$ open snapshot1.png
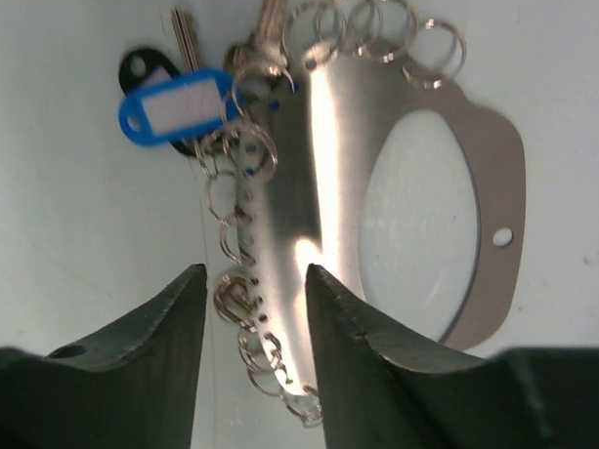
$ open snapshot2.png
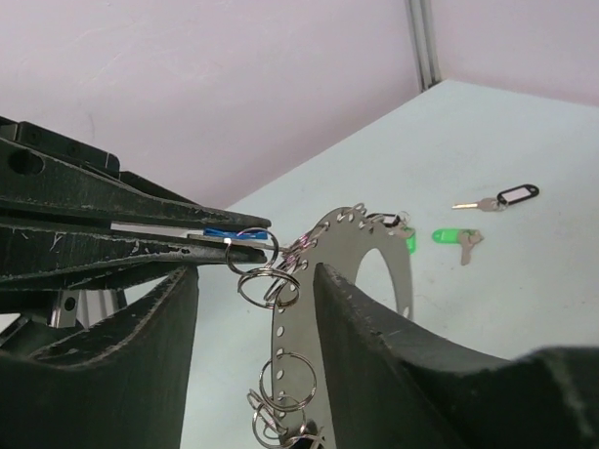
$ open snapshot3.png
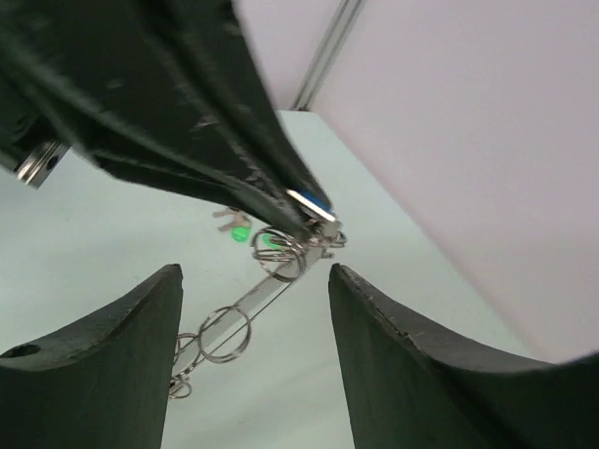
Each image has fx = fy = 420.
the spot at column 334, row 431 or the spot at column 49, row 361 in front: spot at column 49, row 361
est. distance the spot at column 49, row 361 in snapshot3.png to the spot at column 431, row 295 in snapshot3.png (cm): 62
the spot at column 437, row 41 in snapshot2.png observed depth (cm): 81
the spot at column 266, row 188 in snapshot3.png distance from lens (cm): 13
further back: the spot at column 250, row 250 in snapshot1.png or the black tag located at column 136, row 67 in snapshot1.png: spot at column 250, row 250 in snapshot1.png
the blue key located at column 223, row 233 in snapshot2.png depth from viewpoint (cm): 14
